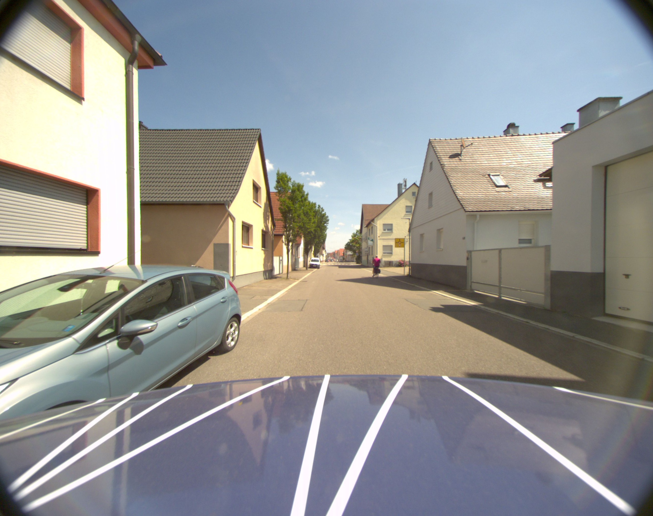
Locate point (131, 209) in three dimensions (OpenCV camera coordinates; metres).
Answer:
(-4.43, -1.14, 5.17)

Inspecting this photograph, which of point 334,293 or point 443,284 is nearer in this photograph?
point 334,293

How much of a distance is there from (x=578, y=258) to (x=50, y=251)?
36.8 feet

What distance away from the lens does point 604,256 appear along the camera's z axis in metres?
5.52

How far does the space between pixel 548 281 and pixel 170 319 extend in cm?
919

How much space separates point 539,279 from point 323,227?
2228 centimetres

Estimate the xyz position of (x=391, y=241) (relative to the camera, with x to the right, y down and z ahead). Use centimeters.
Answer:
(1051, -317, 3768)

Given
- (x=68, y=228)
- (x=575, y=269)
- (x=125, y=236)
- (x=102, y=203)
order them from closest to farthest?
(x=68, y=228) → (x=102, y=203) → (x=125, y=236) → (x=575, y=269)

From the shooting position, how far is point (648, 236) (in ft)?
15.7

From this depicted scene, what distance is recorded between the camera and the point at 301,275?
71.9 feet

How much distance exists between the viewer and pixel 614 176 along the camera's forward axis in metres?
5.39

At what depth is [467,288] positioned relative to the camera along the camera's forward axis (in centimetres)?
1079

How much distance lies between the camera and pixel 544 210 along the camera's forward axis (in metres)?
10.4

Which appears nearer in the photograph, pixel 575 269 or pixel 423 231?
pixel 575 269

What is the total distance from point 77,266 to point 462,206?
13.3 meters

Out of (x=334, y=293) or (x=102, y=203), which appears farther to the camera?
(x=334, y=293)

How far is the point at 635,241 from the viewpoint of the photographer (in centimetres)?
497

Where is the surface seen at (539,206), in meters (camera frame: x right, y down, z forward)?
(9.93, -2.54, 10.78)

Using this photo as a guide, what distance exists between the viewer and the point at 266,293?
36.6ft

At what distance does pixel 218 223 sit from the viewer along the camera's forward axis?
1033 centimetres

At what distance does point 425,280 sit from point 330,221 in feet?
53.9

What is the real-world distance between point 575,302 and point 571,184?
3067mm

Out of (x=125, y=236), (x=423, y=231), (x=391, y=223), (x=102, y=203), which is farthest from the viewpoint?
(x=391, y=223)
